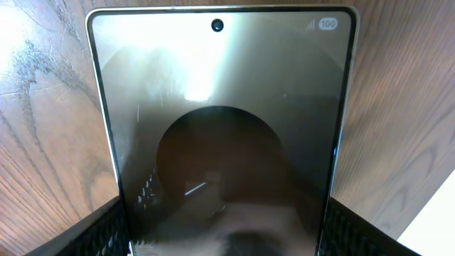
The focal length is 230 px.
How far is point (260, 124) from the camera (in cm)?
8.0
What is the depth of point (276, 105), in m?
0.078
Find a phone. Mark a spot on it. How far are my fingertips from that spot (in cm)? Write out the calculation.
Where the fingertips would meet: at (227, 210), depth ≈ 9.5 cm
Phone: at (223, 77), depth ≈ 7.4 cm
Ahead = object depth - fingertip depth = 7.4 - 9.5 = -2.1 cm
Right of the fingertips ≈ -0.1 cm
Down from the fingertips ≈ -5.0 cm
Total distance = sqrt(ahead^2 + right^2 + down^2) = sqrt((-2.1)^2 + (-0.1)^2 + (-5.0)^2) = 5.4 cm
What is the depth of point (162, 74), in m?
0.073
